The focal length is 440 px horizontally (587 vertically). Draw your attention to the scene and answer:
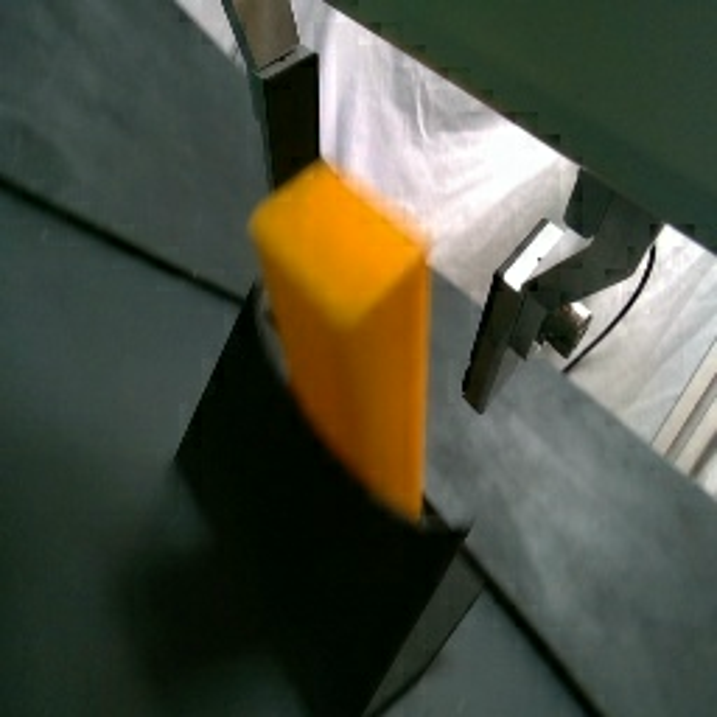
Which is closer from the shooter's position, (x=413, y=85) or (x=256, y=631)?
(x=256, y=631)

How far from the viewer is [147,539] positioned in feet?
0.525

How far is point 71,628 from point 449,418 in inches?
13.65

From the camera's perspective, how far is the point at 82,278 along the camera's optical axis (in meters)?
0.281

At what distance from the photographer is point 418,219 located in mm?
697

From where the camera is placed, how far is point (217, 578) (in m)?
0.168

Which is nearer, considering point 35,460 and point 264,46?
point 264,46

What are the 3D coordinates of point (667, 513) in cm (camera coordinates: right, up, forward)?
(27.1, -9.7, 37.0)

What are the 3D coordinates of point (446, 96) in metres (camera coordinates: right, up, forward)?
(0.161, 0.332, 0.728)

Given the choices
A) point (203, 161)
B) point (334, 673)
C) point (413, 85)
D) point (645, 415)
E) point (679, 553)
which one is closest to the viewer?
point (334, 673)

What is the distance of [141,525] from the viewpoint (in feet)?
0.536

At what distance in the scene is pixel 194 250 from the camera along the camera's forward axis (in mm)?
418

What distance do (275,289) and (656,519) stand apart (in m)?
0.382

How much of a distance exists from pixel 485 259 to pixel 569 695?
0.426 metres

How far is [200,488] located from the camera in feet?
0.644

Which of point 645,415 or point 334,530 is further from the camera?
point 645,415

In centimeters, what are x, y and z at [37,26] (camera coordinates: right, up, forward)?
(-22.8, 18.3, 31.8)

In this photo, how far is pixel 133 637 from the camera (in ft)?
0.424

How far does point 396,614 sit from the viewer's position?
14.2cm

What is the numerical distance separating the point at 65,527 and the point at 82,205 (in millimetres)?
258

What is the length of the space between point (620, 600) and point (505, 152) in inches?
19.17

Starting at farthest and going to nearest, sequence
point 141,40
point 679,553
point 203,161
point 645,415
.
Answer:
point 645,415, point 203,161, point 141,40, point 679,553

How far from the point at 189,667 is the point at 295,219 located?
0.355ft
